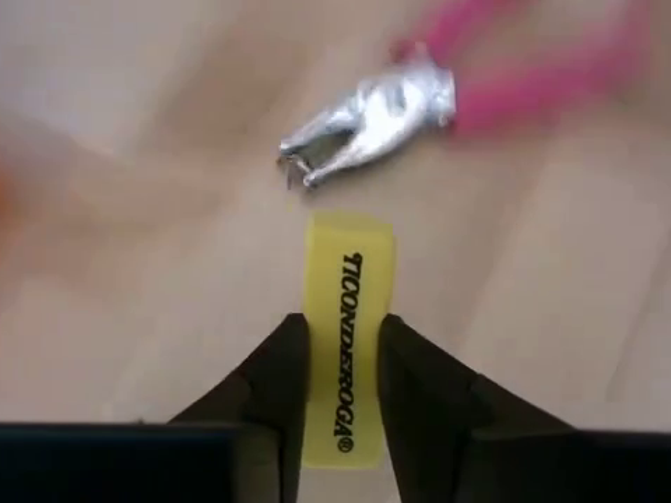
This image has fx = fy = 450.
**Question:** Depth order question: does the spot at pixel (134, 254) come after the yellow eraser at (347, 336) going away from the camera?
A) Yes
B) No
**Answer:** A) Yes

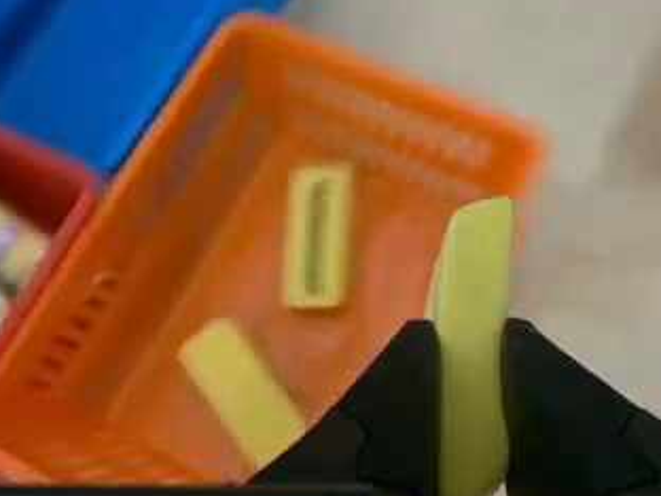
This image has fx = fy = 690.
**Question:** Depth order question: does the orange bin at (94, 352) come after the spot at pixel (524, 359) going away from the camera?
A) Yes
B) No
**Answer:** A) Yes

